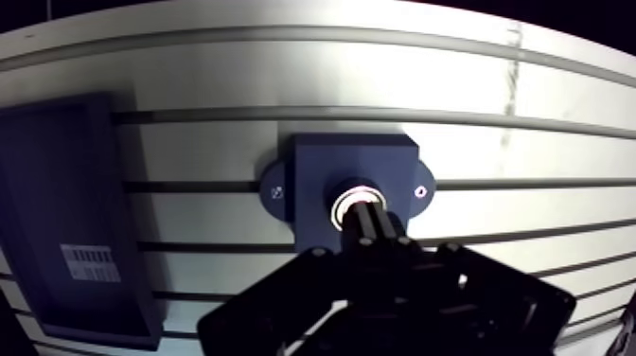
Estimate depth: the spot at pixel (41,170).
22.1 cm.
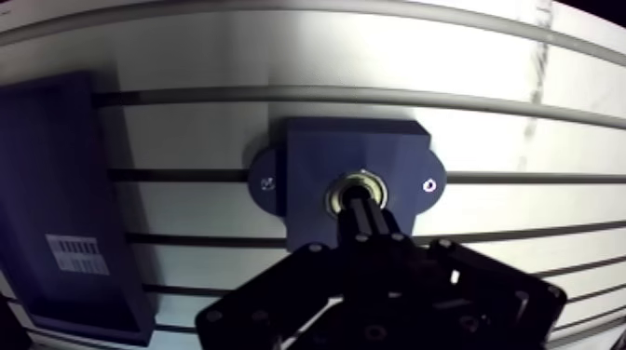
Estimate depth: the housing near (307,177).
18.6 cm.
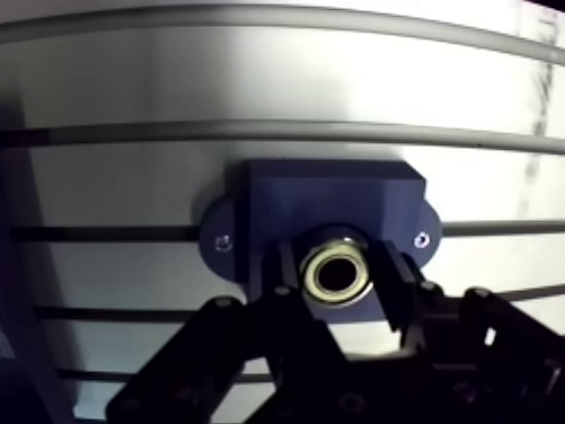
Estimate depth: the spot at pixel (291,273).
15.0 cm.
